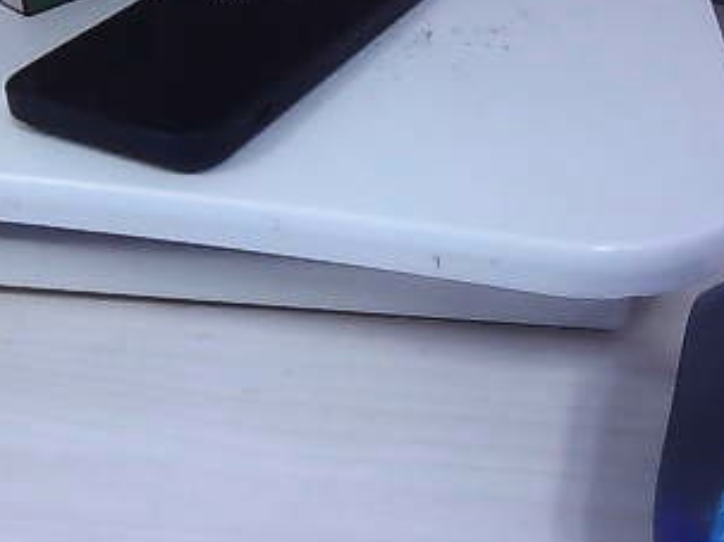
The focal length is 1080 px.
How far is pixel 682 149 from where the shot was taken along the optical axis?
33.1cm

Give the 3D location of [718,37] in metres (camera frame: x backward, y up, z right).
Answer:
(-0.391, 0.077, 0.118)

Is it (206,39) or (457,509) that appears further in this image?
(206,39)

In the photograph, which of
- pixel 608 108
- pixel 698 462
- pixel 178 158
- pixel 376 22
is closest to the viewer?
pixel 698 462

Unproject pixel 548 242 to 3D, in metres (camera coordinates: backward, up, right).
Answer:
(-0.296, 0.007, 0.049)

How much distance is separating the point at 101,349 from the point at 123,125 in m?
0.072

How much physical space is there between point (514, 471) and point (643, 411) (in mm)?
46

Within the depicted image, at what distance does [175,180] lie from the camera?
0.317 m

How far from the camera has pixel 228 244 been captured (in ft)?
1.031

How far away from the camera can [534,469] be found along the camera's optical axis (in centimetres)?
30.5

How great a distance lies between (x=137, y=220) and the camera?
0.317m

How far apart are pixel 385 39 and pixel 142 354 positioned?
140 millimetres

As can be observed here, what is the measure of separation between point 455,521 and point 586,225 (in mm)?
86

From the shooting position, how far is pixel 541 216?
0.993 ft

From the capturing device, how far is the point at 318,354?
342 mm

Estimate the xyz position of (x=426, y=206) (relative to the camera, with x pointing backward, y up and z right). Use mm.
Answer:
(-306, 18, 17)

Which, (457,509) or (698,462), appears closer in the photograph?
(698,462)

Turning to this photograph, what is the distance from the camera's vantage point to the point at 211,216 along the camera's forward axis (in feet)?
1.020

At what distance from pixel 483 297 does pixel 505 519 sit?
7.5 cm

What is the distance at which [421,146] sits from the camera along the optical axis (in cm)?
33.1

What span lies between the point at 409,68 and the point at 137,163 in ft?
0.335

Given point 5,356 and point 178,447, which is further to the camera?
point 5,356

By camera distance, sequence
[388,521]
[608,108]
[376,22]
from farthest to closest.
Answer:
[376,22]
[608,108]
[388,521]
